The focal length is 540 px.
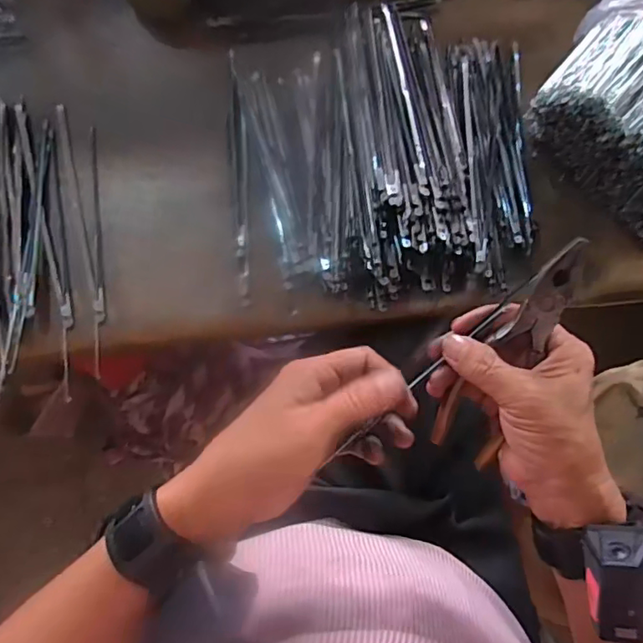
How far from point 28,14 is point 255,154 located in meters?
0.234

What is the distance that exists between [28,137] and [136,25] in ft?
0.461

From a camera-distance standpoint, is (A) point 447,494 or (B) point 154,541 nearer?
(B) point 154,541

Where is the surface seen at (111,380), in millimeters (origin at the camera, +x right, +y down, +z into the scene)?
(-303, 92, 819)

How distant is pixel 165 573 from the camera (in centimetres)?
27.4

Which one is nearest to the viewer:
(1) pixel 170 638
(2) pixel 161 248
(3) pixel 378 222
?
(1) pixel 170 638

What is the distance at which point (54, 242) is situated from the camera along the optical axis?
472 mm

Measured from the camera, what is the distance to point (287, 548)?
379 mm

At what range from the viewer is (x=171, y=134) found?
503mm

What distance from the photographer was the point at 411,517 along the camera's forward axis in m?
0.456

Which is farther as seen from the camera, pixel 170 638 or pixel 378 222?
pixel 378 222

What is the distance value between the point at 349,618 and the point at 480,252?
0.939 ft

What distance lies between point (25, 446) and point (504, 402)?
100.1 centimetres

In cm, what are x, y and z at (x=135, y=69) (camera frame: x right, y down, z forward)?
(-16.1, -22.0, 51.8)

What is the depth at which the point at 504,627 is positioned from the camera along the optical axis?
1.292 ft

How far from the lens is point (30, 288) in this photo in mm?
455

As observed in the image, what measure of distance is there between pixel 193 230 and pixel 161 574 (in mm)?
294

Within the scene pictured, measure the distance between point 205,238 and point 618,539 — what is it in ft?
1.247

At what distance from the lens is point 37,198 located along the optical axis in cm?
47.9

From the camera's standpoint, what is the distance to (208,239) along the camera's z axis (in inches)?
18.92

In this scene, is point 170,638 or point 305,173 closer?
point 170,638

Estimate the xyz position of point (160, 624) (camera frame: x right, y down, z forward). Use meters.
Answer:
(-0.080, 0.154, 0.270)

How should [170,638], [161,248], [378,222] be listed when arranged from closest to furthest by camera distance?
[170,638], [378,222], [161,248]
